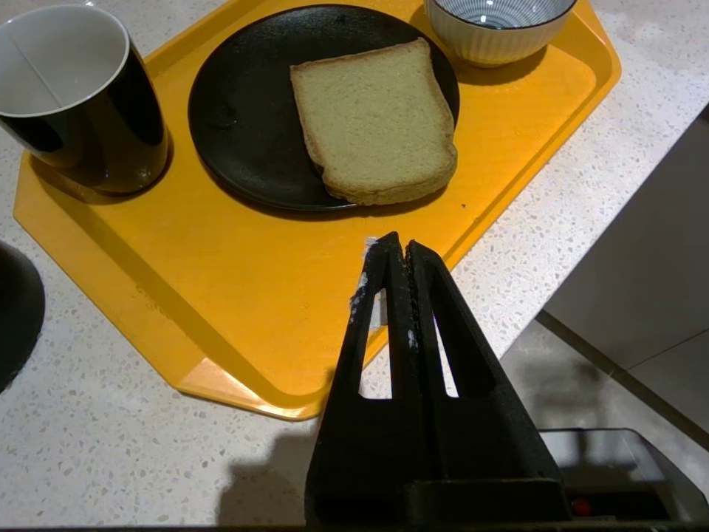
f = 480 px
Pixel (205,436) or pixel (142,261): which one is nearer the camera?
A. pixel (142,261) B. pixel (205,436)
B

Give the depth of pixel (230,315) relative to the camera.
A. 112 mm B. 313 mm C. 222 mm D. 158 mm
B

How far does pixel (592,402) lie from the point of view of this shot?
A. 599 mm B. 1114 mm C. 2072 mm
B

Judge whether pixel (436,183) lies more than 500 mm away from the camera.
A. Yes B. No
B

